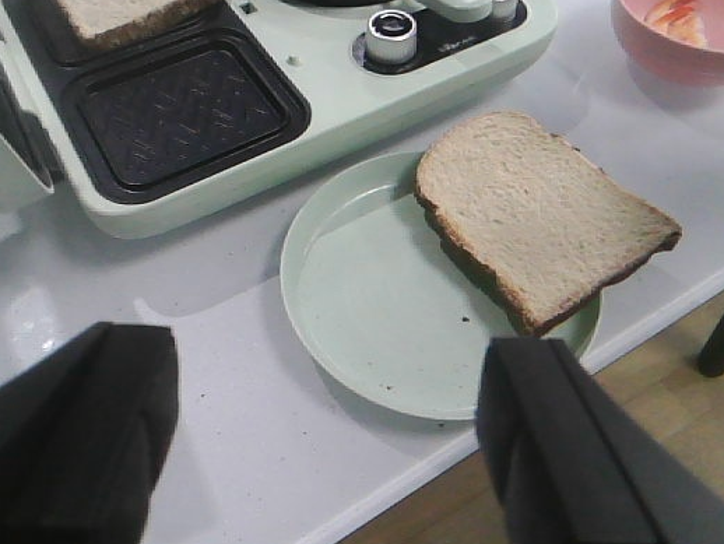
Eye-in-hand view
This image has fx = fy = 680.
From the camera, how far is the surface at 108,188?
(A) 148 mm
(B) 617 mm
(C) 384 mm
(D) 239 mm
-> C
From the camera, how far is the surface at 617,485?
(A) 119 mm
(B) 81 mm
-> B
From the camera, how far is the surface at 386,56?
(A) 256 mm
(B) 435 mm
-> B
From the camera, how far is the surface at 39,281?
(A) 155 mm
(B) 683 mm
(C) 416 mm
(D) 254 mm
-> C
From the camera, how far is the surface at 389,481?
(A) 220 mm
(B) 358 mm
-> B
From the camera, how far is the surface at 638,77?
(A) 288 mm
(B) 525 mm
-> B
